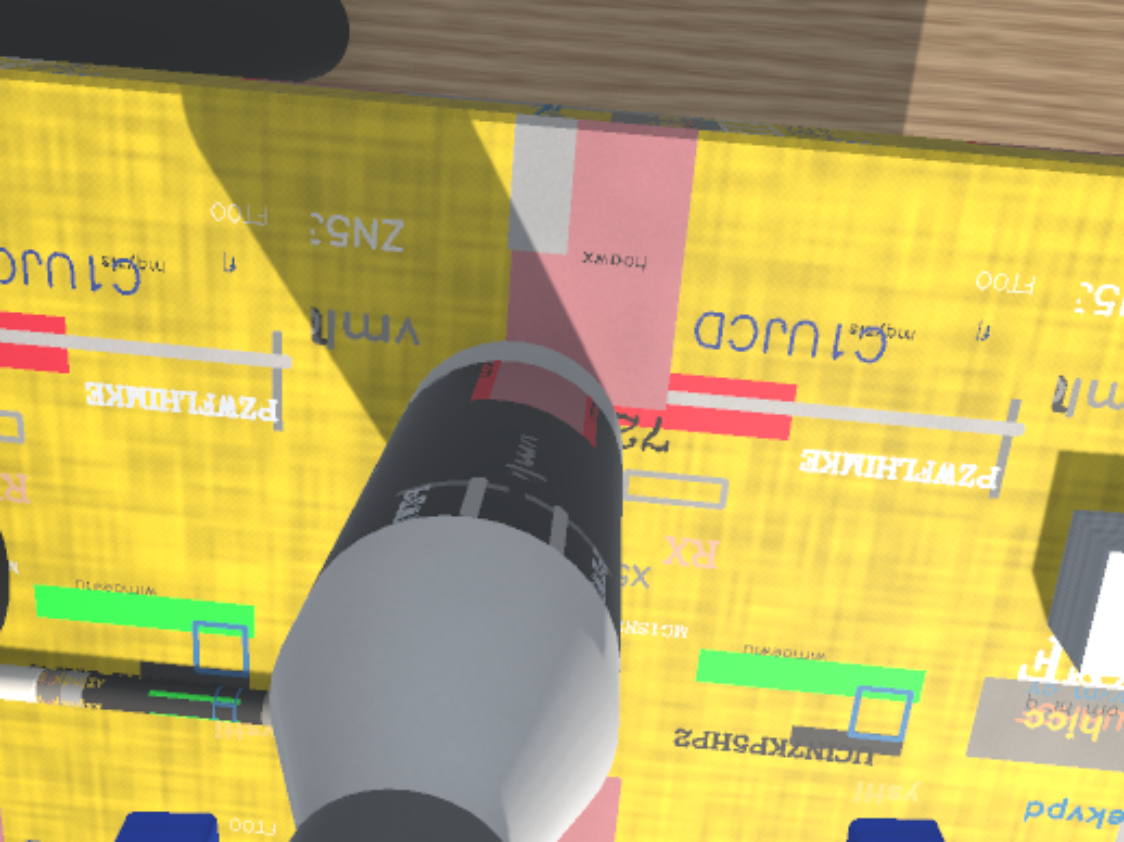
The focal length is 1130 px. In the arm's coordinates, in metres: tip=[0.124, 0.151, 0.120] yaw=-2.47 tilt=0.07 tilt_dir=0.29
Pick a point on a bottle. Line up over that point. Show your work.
Bottle: at (456, 654)
Going straight down, the gripper lands at: (554, 658)
Gap right in the image ≈ -0.013 m
Gap up in the image ≈ 0.005 m
Image right, in the arm's axes = (cos(yaw), sin(yaw)) = (cos(-2.47), sin(-2.47)) = (-0.783, -0.622)
Image up, in the arm's axes = (-sin(yaw), cos(yaw)) = (0.622, -0.783)
Move = gap right × image right + gap up × image up = -0.013 × (-0.783, -0.622) + 0.005 × (0.622, -0.783) = (0.013, 0.004) m
Goal = tip + move = (0.124, 0.151) + (0.013, 0.004) = (0.137, 0.155) m
Distance to move = √(0.013² + 0.004²) = 0.014 m
Lined up before moving (within 0.02 m)? 0.014 < 0.02, so yes
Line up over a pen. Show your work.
Pen: at (126, 693)
Going straight down, the gripper lands at: (554, 658)
Gap right in the image ≈ -0.116 m
Gap up in the image ≈ -0.087 m
Image right, in the arm's axes = (cos(yaw), sin(yaw)) = (cos(-2.47), sin(-2.47)) = (-0.783, -0.622)
Image up, in the arm's axes = (-sin(yaw), cos(yaw)) = (0.622, -0.783)
Move = gap right × image right + gap up × image up = -0.116 × (-0.783, -0.622) + (-0.087) × (0.622, -0.783) = (0.037, 0.140) m
Goal = tip + move = (0.124, 0.151) + (0.037, 0.140) = (0.161, 0.291) m
Distance to move = √(0.037² + 0.140²) = 0.145 m
Lined up before moving (within 0.02 m)? 0.145 ≥ 0.02, so no
